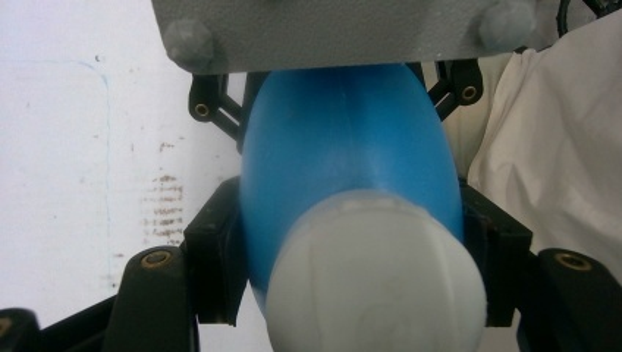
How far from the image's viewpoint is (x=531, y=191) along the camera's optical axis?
1.271 feet

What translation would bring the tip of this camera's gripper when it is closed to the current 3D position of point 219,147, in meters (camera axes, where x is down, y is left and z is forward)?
(-0.037, 0.104, 0.213)

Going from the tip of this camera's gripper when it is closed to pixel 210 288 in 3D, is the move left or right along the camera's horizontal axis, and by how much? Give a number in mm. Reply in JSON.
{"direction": "left", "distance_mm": 33}

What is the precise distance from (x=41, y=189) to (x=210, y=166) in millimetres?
176

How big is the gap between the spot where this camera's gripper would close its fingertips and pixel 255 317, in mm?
267

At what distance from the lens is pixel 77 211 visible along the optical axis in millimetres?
326

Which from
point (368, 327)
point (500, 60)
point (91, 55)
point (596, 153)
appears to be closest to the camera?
point (368, 327)

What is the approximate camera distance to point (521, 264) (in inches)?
2.88

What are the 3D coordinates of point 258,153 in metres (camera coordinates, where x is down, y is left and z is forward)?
(-0.006, 0.013, 0.082)

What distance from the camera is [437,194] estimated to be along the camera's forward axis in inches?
3.04

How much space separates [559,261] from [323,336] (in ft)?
0.179

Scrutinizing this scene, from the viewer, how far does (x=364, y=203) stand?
0.062 metres

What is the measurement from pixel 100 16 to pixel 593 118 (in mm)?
549

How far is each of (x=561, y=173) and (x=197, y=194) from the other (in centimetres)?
41.8

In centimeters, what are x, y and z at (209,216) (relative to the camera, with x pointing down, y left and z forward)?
(1.0, 2.5, 7.9)

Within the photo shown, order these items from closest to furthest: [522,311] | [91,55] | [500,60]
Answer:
[522,311] < [91,55] < [500,60]

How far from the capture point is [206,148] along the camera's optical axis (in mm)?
327

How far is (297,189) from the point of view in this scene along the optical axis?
7.2 cm

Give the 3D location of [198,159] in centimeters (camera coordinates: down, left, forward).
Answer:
(-1.8, 11.6, 32.7)

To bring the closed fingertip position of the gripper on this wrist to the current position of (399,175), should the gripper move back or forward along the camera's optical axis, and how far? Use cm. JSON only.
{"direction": "back", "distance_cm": 4.1}

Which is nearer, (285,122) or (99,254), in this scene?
(285,122)

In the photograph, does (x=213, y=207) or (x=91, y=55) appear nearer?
(x=213, y=207)

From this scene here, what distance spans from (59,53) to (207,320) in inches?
14.70

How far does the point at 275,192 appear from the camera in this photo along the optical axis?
0.076 metres

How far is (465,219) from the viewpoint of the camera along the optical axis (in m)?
0.084

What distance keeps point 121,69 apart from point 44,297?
0.248 metres

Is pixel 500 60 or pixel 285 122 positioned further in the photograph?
pixel 500 60
